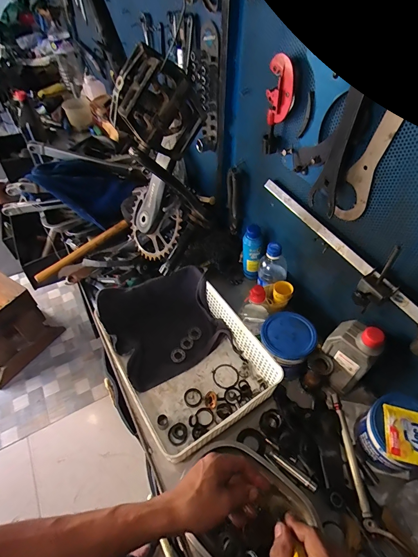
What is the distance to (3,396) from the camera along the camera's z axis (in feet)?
4.74

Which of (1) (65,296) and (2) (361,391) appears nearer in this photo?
(2) (361,391)

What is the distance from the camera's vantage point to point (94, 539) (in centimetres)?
34.1

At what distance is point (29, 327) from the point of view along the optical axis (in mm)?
1534

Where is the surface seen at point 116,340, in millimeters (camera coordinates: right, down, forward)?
(-194, 129, 654)

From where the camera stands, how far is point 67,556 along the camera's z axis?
32.7 centimetres

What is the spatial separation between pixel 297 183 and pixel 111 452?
4.243 feet

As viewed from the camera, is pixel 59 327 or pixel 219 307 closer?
pixel 219 307

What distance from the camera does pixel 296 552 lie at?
0.34 metres

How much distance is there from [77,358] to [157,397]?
114.1 cm

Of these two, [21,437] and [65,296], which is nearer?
[21,437]

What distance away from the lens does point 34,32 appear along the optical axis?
2126 millimetres

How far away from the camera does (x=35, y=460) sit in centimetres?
129.7

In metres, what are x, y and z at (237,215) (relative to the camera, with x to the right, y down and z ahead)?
(0.071, -0.158, 0.782)

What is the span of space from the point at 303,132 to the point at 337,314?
34.0 cm

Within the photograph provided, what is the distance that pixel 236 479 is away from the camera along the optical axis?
44.0 centimetres

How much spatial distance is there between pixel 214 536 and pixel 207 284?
1.441 ft

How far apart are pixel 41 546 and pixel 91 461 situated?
111.3 cm

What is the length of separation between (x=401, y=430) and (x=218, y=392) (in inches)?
12.02

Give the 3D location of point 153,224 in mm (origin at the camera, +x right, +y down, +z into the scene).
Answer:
(-94, -93, 537)

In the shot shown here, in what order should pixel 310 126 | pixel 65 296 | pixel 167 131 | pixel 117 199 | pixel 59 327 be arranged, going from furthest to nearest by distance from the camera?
pixel 65 296
pixel 59 327
pixel 117 199
pixel 310 126
pixel 167 131

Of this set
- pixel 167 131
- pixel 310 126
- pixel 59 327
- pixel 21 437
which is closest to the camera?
pixel 167 131

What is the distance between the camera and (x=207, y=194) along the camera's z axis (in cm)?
88.4
